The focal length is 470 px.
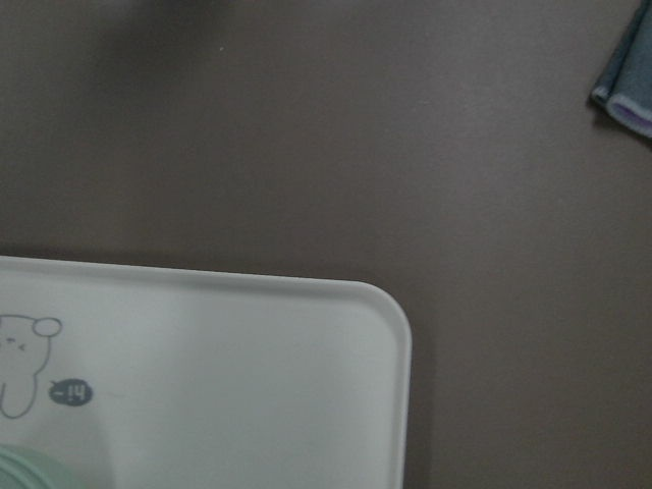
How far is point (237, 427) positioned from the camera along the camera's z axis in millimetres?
279

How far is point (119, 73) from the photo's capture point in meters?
0.333

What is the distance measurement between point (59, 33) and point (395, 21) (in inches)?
9.61

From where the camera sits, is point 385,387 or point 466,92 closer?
point 385,387

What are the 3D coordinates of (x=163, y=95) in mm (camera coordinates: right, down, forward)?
(-114, -103, 327)

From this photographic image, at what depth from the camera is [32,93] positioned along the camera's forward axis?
33.5cm

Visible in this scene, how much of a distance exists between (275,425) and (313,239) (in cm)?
11.4

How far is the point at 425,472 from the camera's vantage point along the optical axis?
0.268 meters

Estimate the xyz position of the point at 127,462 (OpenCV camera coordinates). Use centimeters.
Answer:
(-11.9, 13.0, 28.0)

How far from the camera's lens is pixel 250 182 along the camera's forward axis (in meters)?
0.310

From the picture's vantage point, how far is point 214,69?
0.328 metres

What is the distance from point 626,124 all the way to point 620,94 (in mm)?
20

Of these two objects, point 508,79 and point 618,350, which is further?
point 508,79

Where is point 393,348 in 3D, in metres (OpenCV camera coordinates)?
(0.040, 0.063, 0.281)

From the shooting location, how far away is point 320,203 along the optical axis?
30.3 centimetres

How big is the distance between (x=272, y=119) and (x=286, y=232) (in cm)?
7.9

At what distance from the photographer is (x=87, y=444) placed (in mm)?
283

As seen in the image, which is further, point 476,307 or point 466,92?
point 466,92

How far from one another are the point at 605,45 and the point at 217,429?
1.144ft

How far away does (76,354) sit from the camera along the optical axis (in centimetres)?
29.5

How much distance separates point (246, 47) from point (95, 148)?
0.125 m
